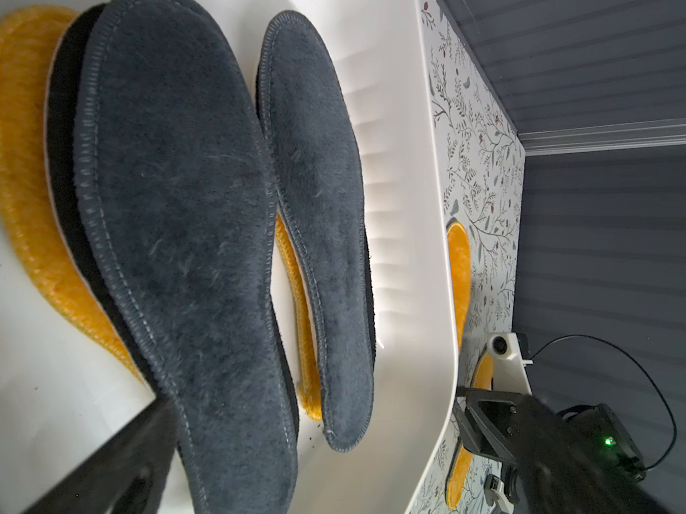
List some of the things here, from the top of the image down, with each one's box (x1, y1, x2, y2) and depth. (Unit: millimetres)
- gray shoe insole: [257, 11, 375, 451], 201 mm
- yellow shoe insole: [275, 214, 322, 421], 228 mm

